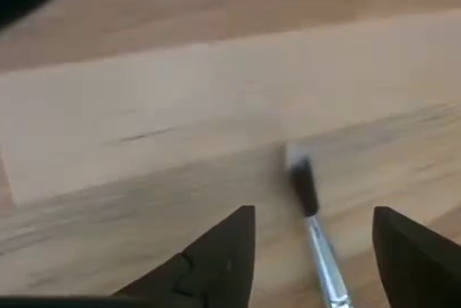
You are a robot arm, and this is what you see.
1. What horizontal-and-vertical displacement aligns the gripper with the small brush at (318, 250)?
right: 0.3 cm, down: 2.8 cm
2. How far ahead along the tool axis is the small brush at (318, 250) from the TCP?
around 2.8 cm
